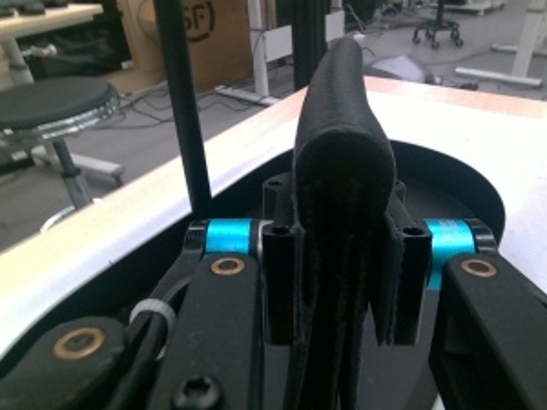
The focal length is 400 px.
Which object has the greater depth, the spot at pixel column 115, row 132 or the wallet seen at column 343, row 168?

The spot at pixel column 115, row 132.

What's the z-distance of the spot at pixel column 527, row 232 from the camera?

24 centimetres.

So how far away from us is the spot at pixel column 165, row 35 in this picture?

17 centimetres.

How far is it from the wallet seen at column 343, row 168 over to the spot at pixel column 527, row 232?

22 centimetres.

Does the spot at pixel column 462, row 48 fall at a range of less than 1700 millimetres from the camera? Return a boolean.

False

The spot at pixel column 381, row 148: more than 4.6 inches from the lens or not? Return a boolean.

False

